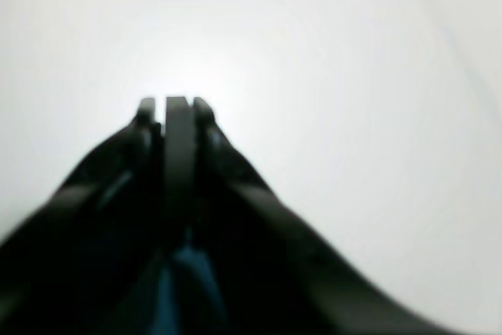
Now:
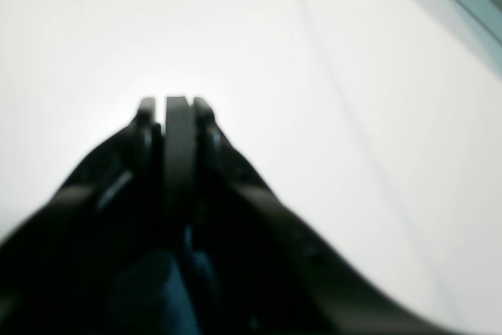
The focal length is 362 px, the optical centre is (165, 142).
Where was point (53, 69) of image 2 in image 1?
out of view
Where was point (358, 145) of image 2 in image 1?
[448, 57]
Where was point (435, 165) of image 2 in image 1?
out of view
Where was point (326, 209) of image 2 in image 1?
[416, 121]
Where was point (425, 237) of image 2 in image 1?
out of view
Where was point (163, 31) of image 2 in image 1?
out of view
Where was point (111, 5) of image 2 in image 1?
out of view
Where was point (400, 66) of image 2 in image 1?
out of view
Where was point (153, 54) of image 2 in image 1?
out of view
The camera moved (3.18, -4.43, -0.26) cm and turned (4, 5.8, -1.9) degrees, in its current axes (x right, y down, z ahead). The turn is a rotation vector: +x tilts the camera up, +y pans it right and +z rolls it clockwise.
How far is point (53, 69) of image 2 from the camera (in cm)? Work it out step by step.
In image 1: out of view, so can't triangulate
Estimated depth ≈ 25.8 cm
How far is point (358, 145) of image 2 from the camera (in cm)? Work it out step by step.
In image 1: (448, 57)
Lens distortion: small
With the camera's turn undone = (448, 57) rotated by (-4, -5.8, 1.9) degrees = (392, 96)
Shift in y = 96 − 145 = -49 px
Pixels from centre = 96 − 142 = -46 px
Depth = (focal length × move down − pixels from centre × move ahead) / shift = (362 × (-4.43) − (-46) × (-0.26)) / (-49) = (-1603.66 − 11.96) / (-49) = -1615.62 / (-49) = 33.0 cm
